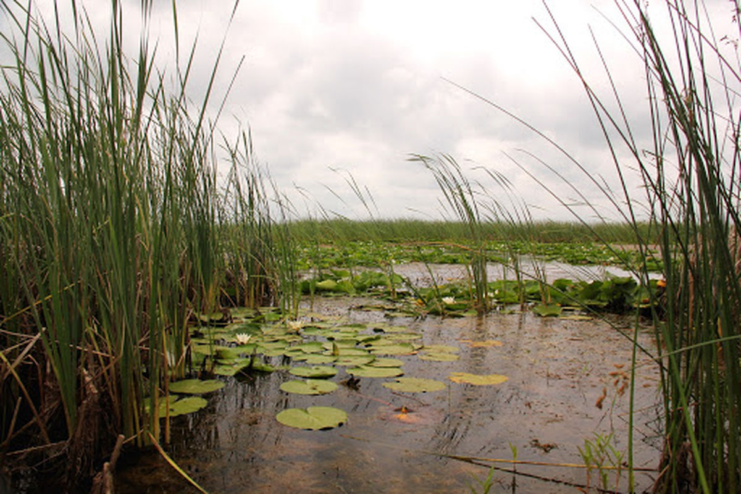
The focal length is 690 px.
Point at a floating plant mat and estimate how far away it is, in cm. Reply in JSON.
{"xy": [312, 418], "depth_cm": 221.5}
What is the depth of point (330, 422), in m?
2.189
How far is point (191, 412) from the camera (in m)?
2.275
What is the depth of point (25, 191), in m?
2.056
